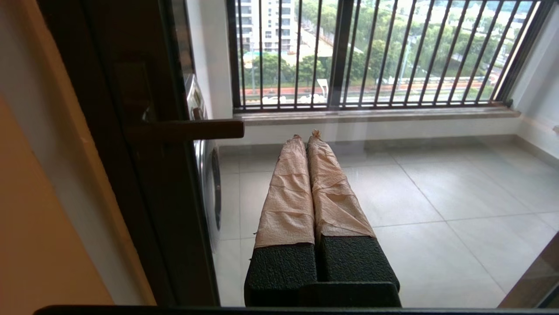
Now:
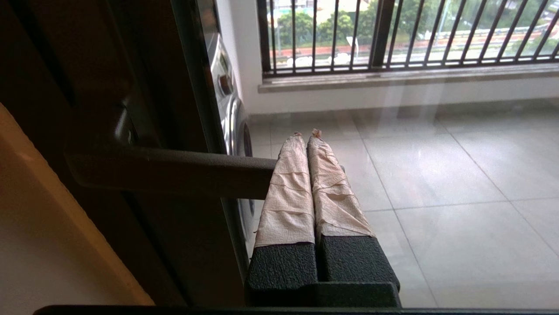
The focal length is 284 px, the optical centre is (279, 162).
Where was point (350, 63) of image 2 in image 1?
[311, 102]
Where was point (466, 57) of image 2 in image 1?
[409, 100]
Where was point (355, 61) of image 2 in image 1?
[316, 100]
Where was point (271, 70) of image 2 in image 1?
[241, 106]
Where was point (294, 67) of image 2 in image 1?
[262, 104]
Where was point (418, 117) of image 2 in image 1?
[370, 150]
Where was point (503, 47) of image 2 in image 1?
[437, 93]
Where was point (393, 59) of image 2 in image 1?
[348, 100]
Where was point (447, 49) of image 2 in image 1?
[392, 93]
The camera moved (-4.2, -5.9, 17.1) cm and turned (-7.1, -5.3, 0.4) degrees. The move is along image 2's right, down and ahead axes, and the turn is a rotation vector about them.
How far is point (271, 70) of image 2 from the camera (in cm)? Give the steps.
Same point in image 1: (241, 106)
Lens distortion: small
With the camera's turn undone = (241, 106) rotated by (7.1, 5.3, -0.4) degrees = (266, 69)
Disparity in x = 266 − 271 = -5 px, too small to triangulate
Estimated depth ≈ 195.9 cm
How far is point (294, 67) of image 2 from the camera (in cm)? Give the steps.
Same point in image 1: (262, 104)
Lens distortion: small
With the camera's turn undone = (262, 104) rotated by (7.1, 5.3, -0.4) degrees = (288, 66)
Disparity in x = 288 − 294 = -6 px, too small to triangulate
Estimated depth ≈ 196.3 cm
